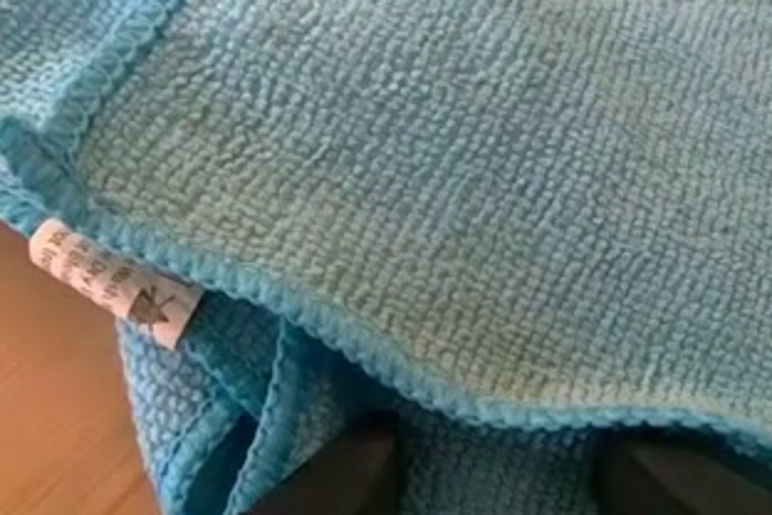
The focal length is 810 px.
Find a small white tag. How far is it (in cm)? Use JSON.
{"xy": [139, 293], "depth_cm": 10.8}
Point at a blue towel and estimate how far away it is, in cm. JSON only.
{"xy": [602, 144], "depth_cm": 12.5}
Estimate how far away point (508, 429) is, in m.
0.105
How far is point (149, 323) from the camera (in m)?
0.107
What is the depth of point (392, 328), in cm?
10.8
